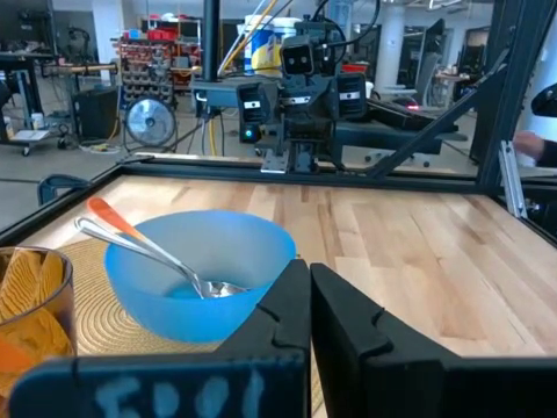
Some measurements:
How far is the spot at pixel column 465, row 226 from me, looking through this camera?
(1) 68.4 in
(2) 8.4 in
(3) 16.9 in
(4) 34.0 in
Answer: 3
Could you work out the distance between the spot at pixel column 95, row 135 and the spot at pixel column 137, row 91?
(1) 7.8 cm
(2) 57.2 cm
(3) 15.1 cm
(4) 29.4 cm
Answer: 2
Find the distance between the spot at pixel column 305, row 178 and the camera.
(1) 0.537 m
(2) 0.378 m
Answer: 1
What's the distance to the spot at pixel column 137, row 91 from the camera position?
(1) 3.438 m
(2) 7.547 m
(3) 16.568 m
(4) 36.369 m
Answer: 1
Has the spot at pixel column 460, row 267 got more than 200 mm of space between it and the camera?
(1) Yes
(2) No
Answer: 1
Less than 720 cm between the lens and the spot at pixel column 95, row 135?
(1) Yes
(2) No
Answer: 1
